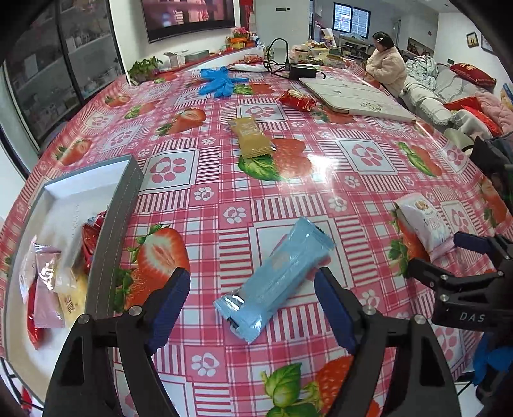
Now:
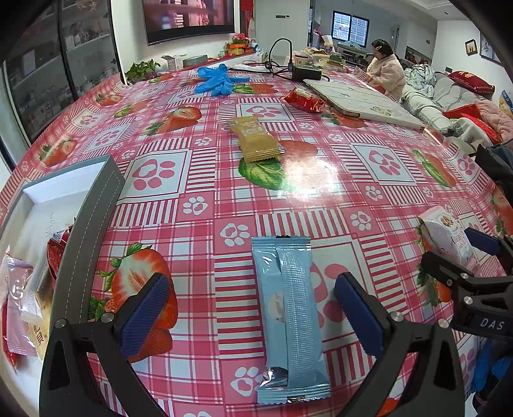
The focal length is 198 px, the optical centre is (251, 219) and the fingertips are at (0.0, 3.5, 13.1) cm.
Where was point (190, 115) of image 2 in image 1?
[196, 117]
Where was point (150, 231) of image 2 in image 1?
[168, 214]
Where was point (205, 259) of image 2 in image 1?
[212, 233]
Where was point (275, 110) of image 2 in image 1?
[270, 110]
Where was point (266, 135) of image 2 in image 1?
[260, 135]
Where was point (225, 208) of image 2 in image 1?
[227, 195]
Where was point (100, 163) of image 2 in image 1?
[123, 162]
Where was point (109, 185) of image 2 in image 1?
[132, 180]
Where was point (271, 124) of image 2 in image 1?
[266, 124]
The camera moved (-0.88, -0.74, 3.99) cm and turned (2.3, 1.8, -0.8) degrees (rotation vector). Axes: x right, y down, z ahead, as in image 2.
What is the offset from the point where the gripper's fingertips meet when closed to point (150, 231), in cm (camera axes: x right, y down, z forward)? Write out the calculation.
In image 1: (168, 214)
Lens distortion: too large to triangulate
Depth: about 13.1 cm
Right of the camera: about -7.5 cm
Down from the camera: about 0.9 cm
From the fingertips = (right, down, depth) - fingertips = (-7.5, 0.9, 13.1) - (0.0, 3.5, 13.1) = (-7.5, -2.6, 0.0) cm
Between the fingers? no
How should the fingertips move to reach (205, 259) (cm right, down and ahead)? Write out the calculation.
In image 1: (212, 233)
Lens distortion: too large to triangulate
Depth: about 12.0 cm
Right of the camera = (x - centre x) * depth / focal length = (205 - 251) * 12.0 / 198 = -2.8 cm
Down from the camera = (y - centre y) * depth / focal length = (259 - 219) * 12.0 / 198 = 2.4 cm
From the fingertips = (right, down, depth) - fingertips = (-2.8, 2.4, 12.0) - (0.0, 3.5, 13.1) = (-2.8, -1.1, -1.1) cm
Between the fingers? maybe
